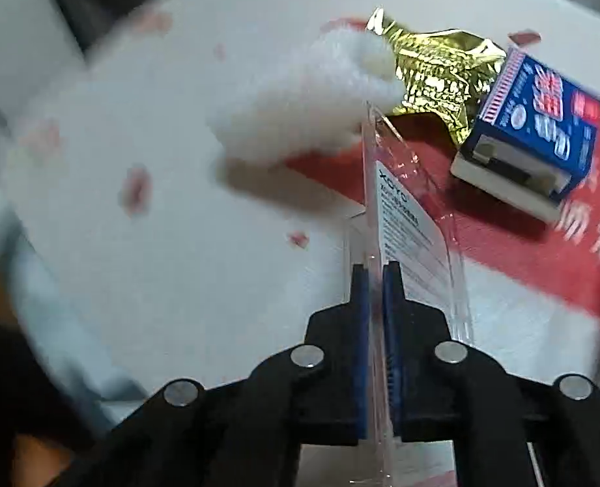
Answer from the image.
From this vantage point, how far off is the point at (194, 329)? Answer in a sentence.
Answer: The point at (194, 329) lies at roughly 23.6 cm from the camera.
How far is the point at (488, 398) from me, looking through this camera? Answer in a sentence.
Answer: The camera sees the point at (488, 398) at a depth of 6.6 cm.
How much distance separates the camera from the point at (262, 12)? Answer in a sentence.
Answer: The distance between the lens and the point at (262, 12) is 36.5 cm.
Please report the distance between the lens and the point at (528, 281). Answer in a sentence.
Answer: The depth of the point at (528, 281) is 20.5 cm.
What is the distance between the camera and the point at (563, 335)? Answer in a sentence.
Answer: In camera coordinates, the point at (563, 335) has a depth of 18.7 cm.
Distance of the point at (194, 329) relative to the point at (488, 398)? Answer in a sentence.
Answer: Taking depth into account, the point at (488, 398) and the point at (194, 329) are 19.8 cm apart.
